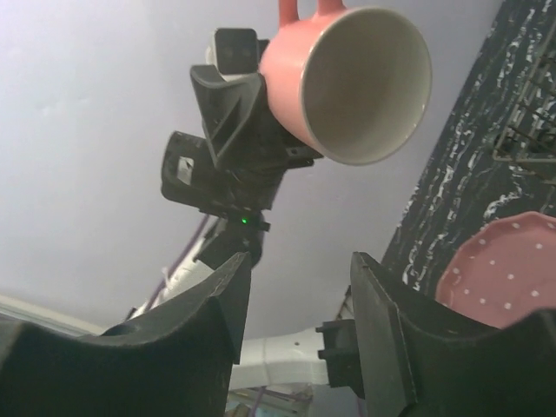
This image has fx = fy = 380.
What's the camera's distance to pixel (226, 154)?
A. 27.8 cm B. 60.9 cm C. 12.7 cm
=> A
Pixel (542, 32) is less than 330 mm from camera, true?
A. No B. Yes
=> A
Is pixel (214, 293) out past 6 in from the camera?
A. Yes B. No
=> B
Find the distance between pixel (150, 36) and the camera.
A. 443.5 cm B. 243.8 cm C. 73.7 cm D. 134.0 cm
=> C
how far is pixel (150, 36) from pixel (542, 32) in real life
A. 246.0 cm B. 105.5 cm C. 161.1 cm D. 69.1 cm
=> D
